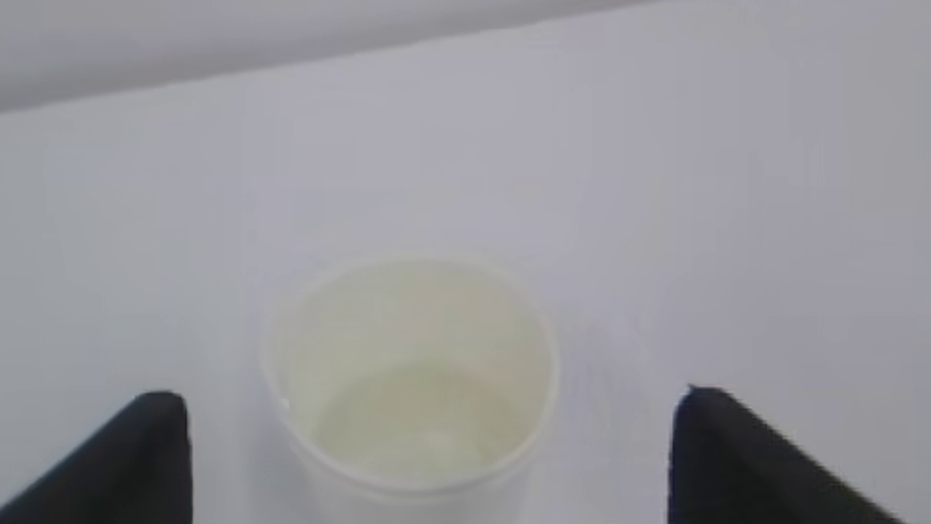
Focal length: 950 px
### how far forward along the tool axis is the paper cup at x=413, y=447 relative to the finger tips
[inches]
6.7

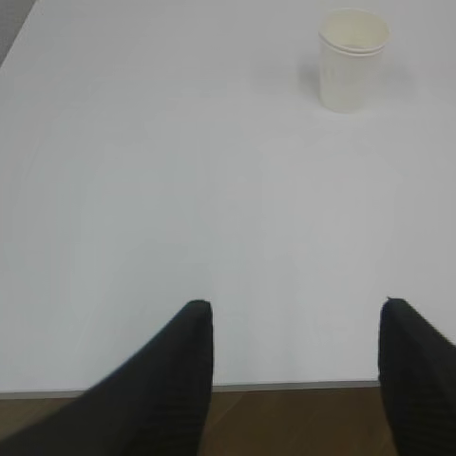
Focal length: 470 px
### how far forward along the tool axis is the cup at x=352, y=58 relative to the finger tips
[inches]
14.8

